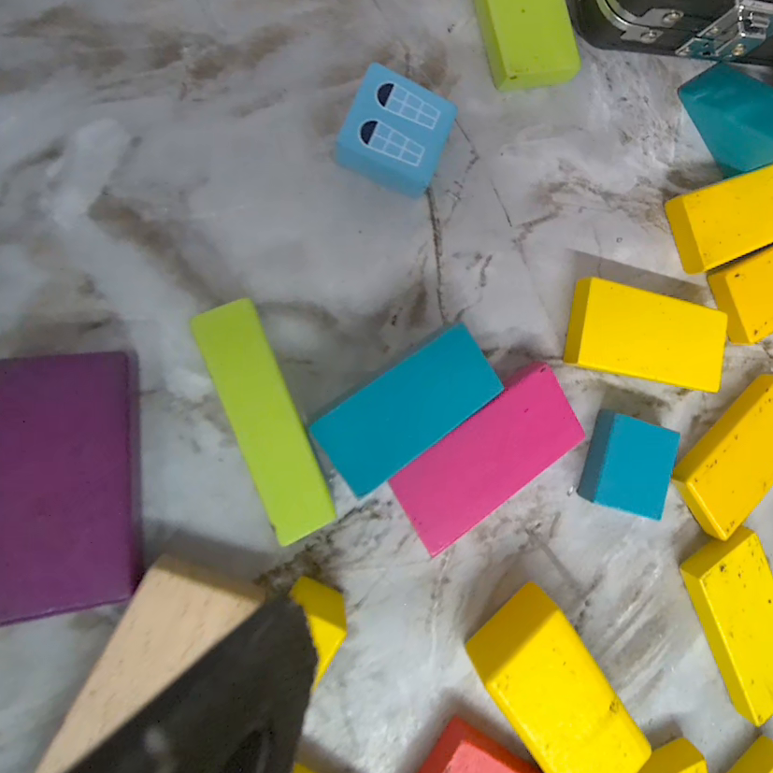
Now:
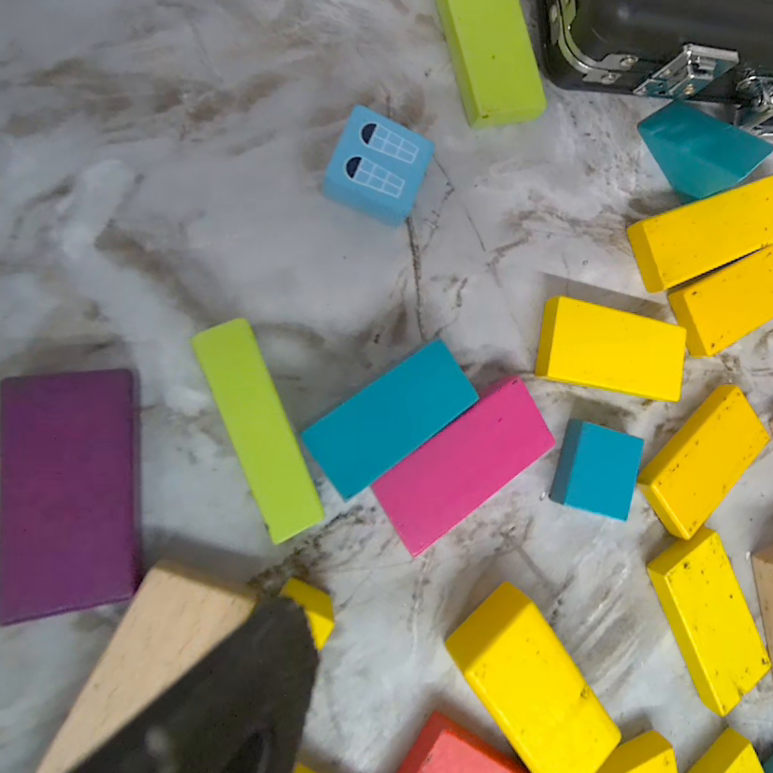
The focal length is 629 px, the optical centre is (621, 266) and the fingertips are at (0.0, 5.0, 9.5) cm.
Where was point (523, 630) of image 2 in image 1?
[549, 639]
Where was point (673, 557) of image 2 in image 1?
[708, 559]
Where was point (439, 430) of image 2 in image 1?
[462, 421]
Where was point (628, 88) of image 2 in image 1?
[670, 48]
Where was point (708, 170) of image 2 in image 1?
[756, 140]
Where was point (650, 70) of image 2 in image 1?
[695, 27]
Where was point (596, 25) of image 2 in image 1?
out of view
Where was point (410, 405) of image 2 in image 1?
[430, 393]
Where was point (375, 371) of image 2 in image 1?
[392, 355]
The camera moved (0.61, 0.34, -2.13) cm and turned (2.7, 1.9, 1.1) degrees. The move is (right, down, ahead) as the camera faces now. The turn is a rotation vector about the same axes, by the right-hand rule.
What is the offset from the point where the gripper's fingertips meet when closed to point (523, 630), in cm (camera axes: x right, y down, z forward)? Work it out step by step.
In image 1: (549, 639)
Lens distortion: small
Without the rotation = (549, 639) rotated by (-2.7, -1.9, -1.1) degrees = (533, 684)
Parallax in y = 684 − 630 = 54 px
Pixels from centre = 684 − 266 = 418 px
Depth = (focal length × move down − pixels from centre × move ahead) ÷ parallax = (629 × 0.34 − 418 × (-2.13)) ÷ 54 = (213.86 − (-890.34)) ÷ 54 = 1104.2 ÷ 54 = 20.4 cm
Right of the camera ≈ -3.2 cm
Down from the camera ≈ 11.0 cm
From the fingertips = (right, down, depth) − fingertips = (-3.2, 11.0, 20.4) − (0.0, 5.0, 9.5) = (-3.2, 6.0, 10.9) cm
If I closed now, would that point be between the fingertips? no
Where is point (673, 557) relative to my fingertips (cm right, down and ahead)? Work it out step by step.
In image 1: (708, 559)
Lens distortion: small
Without the rotation = (708, 559) rotated by (-2.7, -1.9, -1.1) degrees = (695, 593)
Parallax in y = 593 − 557 = 36 px
Pixels from centre = 593 − 266 = 327 px
Depth = (focal length × move down − pixels from centre × move ahead) ÷ parallax = (629 × 0.34 − 327 × (-2.13)) ÷ 36 = (213.86 − (-696.51)) ÷ 36 = 910.37 ÷ 36 = 25.3 cm
Right of the camera ≈ 2.1 cm
Down from the camera ≈ 10.9 cm
From the fingertips = (right, down, depth) − fingertips = (2.1, 10.9, 25.3) − (0.0, 5.0, 9.5) = (2.1, 5.9, 15.8) cm
If I closed now, would that point be between the fingertips? no
